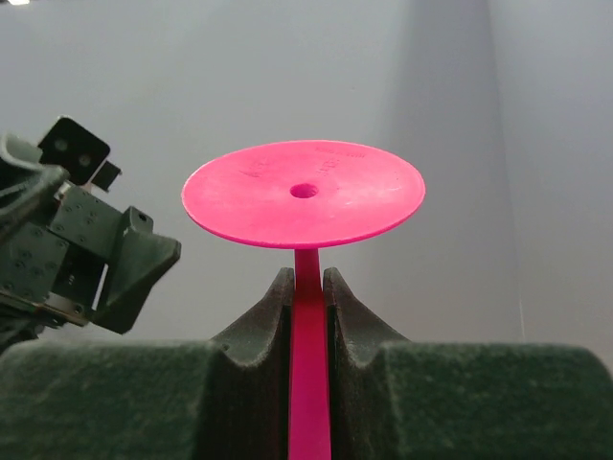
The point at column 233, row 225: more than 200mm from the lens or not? no
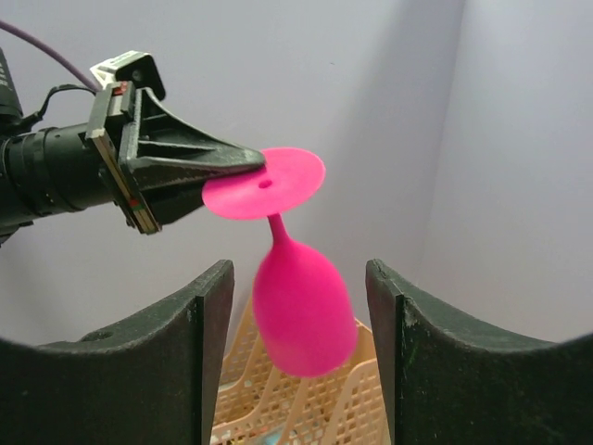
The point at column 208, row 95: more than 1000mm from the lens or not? no
